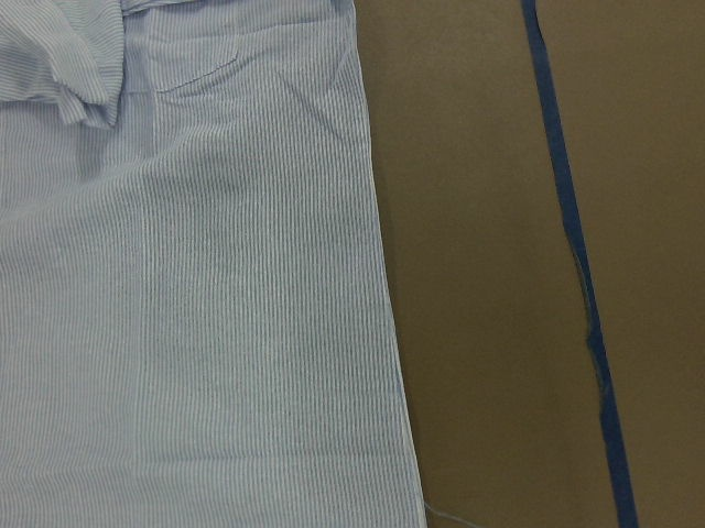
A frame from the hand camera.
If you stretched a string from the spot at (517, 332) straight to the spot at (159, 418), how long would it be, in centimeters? 21.5 cm.
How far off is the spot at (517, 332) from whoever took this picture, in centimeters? 29.0 cm.
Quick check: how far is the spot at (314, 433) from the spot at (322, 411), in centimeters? 1.3 cm.
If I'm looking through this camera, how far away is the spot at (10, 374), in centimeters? 31.7 cm.
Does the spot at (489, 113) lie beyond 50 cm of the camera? Nope.
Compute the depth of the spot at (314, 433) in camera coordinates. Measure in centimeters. 29.2 cm.
